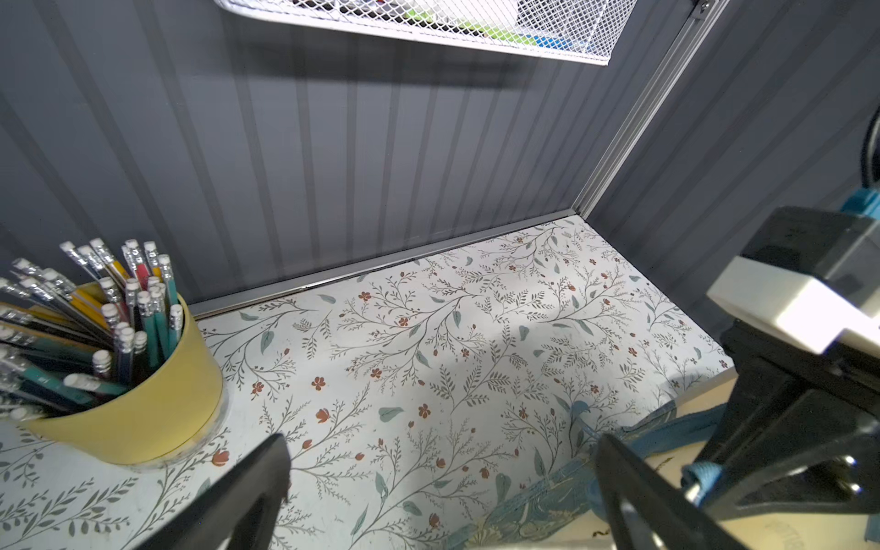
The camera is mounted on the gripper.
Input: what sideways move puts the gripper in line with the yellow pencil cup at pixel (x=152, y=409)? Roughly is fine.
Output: left 22cm
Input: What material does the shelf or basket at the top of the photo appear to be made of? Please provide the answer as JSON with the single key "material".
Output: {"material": "metal mesh"}
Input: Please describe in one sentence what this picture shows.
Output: The picture shows a yellow container filled with pencils on a white surface with a floral pattern, enclosed by dark grey panels, with a white mesh basket above and black robotic equipment at the right.
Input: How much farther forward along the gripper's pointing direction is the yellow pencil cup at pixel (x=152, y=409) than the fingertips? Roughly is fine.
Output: ~11cm
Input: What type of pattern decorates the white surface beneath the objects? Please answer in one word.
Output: Floral
